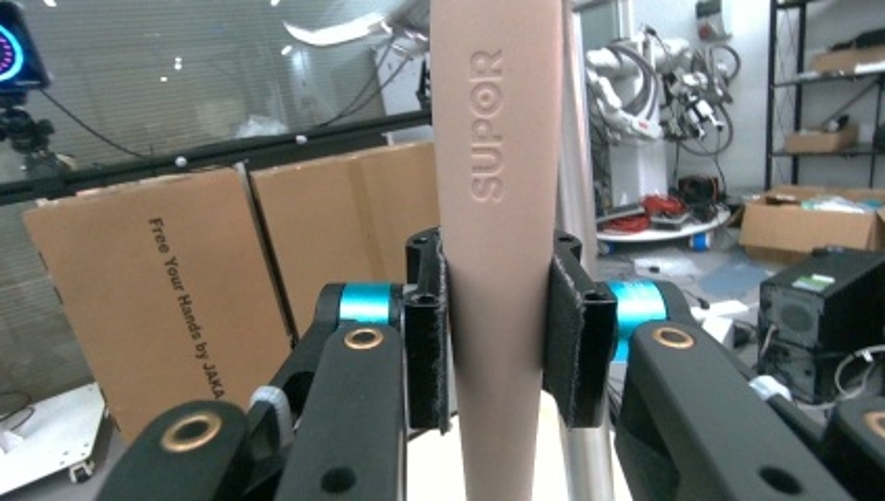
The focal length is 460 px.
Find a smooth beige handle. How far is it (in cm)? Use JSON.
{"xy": [495, 38], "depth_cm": 7.6}
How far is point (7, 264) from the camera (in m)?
2.037
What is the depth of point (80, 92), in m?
2.058
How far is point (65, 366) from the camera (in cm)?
221.1
